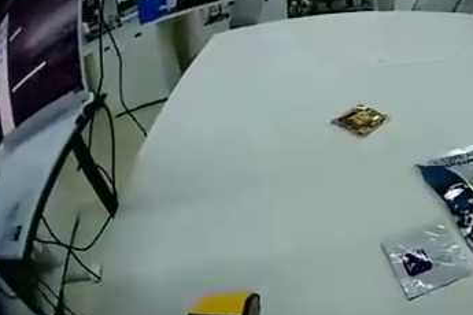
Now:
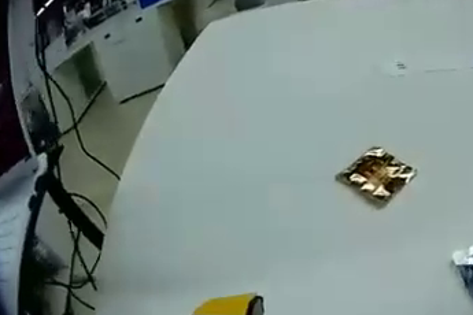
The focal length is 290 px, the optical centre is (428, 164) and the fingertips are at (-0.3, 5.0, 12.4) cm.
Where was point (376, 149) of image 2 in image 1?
[361, 106]
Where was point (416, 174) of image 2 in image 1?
[390, 119]
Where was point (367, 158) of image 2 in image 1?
[354, 111]
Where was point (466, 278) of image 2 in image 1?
[424, 173]
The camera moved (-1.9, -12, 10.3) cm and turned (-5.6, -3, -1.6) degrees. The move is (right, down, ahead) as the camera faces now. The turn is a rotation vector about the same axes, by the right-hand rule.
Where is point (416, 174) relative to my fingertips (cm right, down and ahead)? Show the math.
Match in image 1: (390, 119)
Lens distortion: small
Without the rotation = (390, 119) rotated by (5.6, 3, 1.6) degrees = (406, 89)
Shift in y = 89 − 174 = -85 px
Pixels from centre = 89 − 164 = -75 px
Depth = (focal length × move down − pixels from centre × move ahead) / shift = (290 × (-12) − (-75) × 10.3) / (-85) = (-3480 − (-772.5)) / (-85) = -2707.5 / (-85) = 31.9 cm
Right of the camera = (x − centre x) × depth / focal length = (416 − 428) × 31.9 / 290 = -1.3 cm
Down from the camera = (y − centre y) × depth / focal length = (174 − 164) × 31.9 / 290 = 1.1 cm
From the fingertips = (right, down, depth) − fingertips = (-1.3, 1.1, 31.9) − (-0.3, 5.0, 12.4) = (-1.0, -3.9, 19.5) cm
Between the fingers? no
